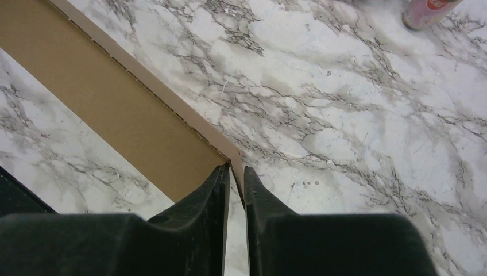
Q: For the cardboard @ (x=70, y=54) to be kept by the crop, which half of the frame should be trimmed off, right or left?
A: Right
Q: Is the cardboard @ (x=70, y=54) farther from the right or left edge of the photo?
A: Right
